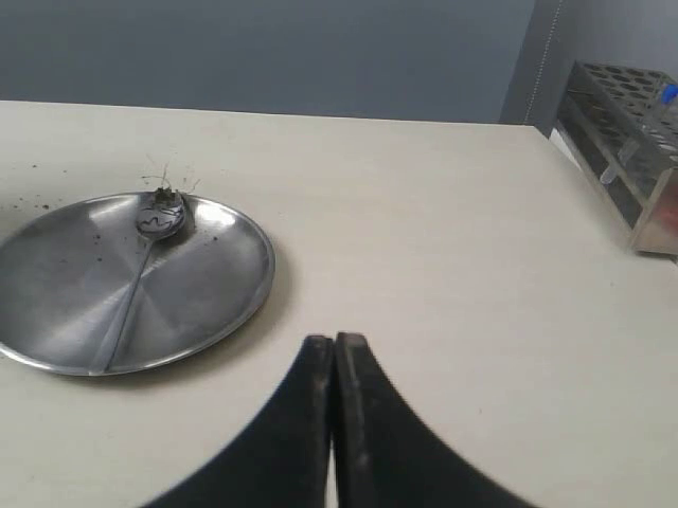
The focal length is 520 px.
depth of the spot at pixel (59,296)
Approximately 36.8 centimetres

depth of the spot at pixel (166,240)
Approximately 42.6 centimetres

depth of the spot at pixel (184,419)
Approximately 30.6 centimetres

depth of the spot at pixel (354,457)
Approximately 7.0 centimetres

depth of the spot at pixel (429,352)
Approximately 36.3 centimetres

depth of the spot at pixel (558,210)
Approximately 53.5 centimetres

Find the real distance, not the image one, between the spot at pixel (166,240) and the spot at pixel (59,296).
Approximately 8.9 centimetres

